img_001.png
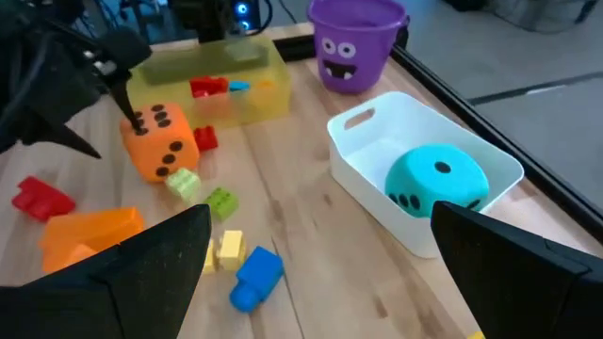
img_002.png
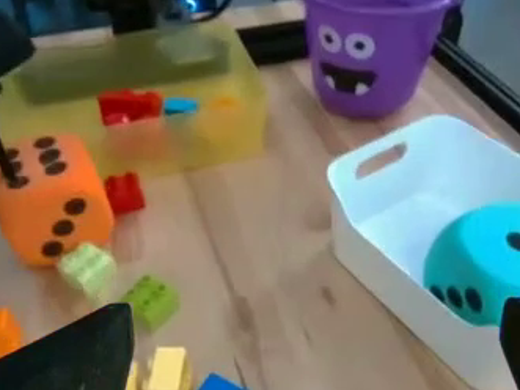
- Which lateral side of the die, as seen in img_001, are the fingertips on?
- left
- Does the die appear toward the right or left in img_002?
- right
